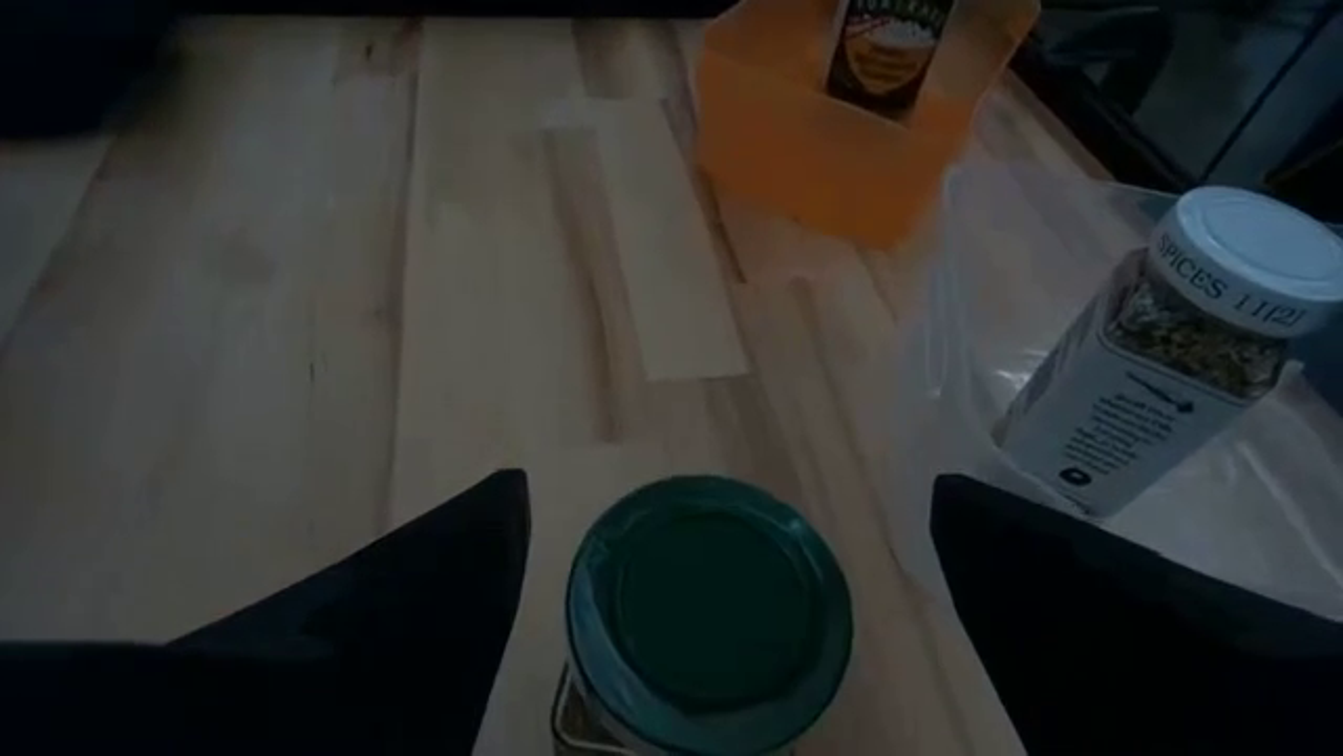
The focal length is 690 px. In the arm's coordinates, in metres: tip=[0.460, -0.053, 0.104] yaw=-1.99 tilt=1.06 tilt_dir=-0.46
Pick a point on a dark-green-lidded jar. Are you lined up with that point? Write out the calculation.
Dark-green-lidded jar: at (710, 610)
Where the gripper would land, going straight down: (736, 520)
Offset right in the picture ≈ -0.005 m
Offset up in the picture ≈ -0.015 m
Picture right, in the arm's axes = (cos(yaw), sin(yaw)) = (cos(-1.99), sin(-1.99)) = (-0.407, -0.913)
Picture up, in the arm's axes = (-sin(yaw), cos(yaw)) = (0.913, -0.407)
Move = offset right × picture right + offset up × picture up = -0.005 × (-0.407, -0.913) + (-0.015) × (0.913, -0.407) = (-0.012, 0.011) m
Goal = tip + move = (0.460, -0.053) + (-0.012, 0.011) = (0.448, -0.042) m
Distance to move = √((-0.012)² + 0.011²) = 0.016 m
Lined up (within 0.02 m)? 0.016 < 0.02, so yes
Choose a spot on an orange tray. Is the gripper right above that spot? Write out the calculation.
Orange tray: at (808, 145)
Where the gripper would land, going straight down: (736, 520)
Offset right in the picture ≈ 0.054 m
Offset up in the picture ≈ 0.225 m
Picture right, in the arm's axes = (cos(yaw), sin(yaw)) = (cos(-1.99), sin(-1.99)) = (-0.407, -0.913)
Picture up, in the arm's axes = (-sin(yaw), cos(yaw)) = (0.913, -0.407)
Move = offset right × picture right + offset up × picture up = 0.054 × (-0.407, -0.913) + 0.225 × (0.913, -0.407) = (0.183, -0.141) m
Goal = tip + move = (0.460, -0.053) + (0.183, -0.141) = (0.643, -0.194) m
Distance to move = √(0.183² + (-0.141)²) = 0.231 m
Lined up (within 0.02 m)? 0.231 ≥ 0.02, so no
